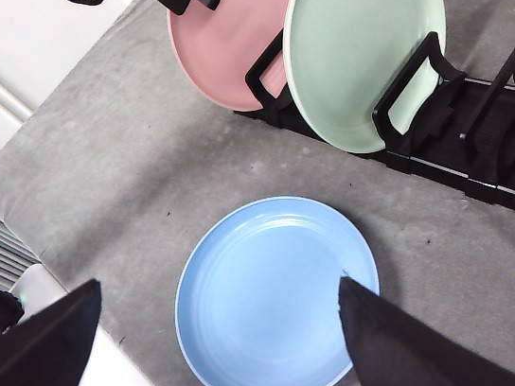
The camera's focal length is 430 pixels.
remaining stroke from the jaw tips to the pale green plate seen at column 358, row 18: 0.324m
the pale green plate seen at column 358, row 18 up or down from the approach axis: up
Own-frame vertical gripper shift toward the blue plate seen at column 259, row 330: down
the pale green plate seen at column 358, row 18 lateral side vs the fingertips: right
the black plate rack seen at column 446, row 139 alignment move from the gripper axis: 0.217m right, then 0.032m down
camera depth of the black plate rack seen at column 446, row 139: 0.411m
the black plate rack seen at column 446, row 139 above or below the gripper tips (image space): above
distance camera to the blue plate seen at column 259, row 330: 0.399m
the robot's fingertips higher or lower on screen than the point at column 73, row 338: higher
